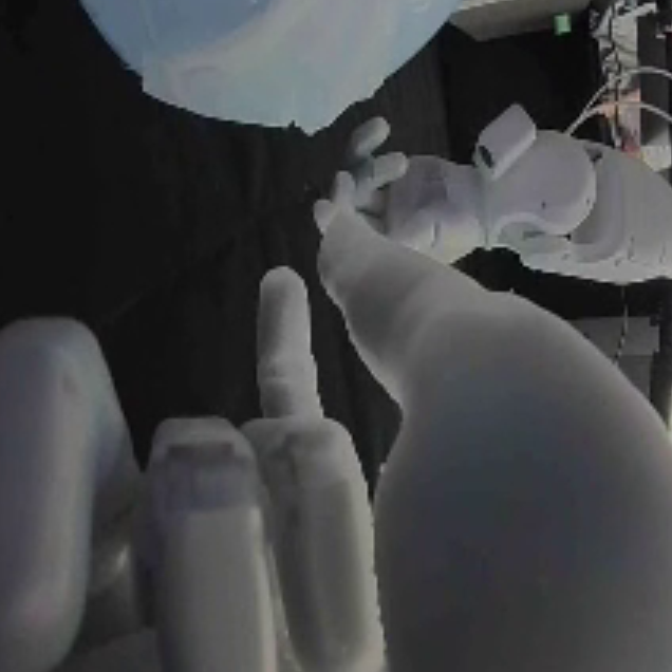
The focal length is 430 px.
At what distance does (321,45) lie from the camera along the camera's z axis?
13.5cm

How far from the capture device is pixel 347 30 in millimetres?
130

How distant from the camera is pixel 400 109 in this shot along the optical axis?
1894 millimetres

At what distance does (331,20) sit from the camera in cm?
12.6

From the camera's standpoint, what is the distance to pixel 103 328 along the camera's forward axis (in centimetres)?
63.0

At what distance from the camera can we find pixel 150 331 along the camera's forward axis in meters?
0.720
